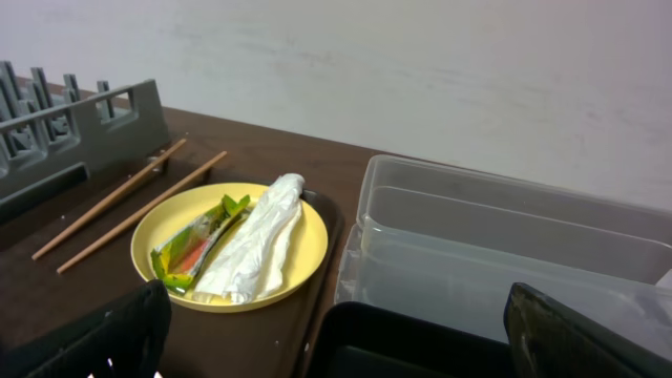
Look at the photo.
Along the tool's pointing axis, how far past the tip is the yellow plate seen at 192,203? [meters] Looks like 0.271 meters.
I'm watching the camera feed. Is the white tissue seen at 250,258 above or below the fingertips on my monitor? The white tissue seen at 250,258 appears above the fingertips in the image.
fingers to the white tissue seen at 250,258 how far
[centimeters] About 21.8 centimeters.
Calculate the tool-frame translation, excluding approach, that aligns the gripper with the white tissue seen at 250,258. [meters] To center the white tissue seen at 250,258 on the tool axis, the gripper moves 0.074 meters to the left and 0.110 meters down.
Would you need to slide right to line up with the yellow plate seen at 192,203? No
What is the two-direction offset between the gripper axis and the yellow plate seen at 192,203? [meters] It's 0.161 meters to the left and 0.106 meters down.
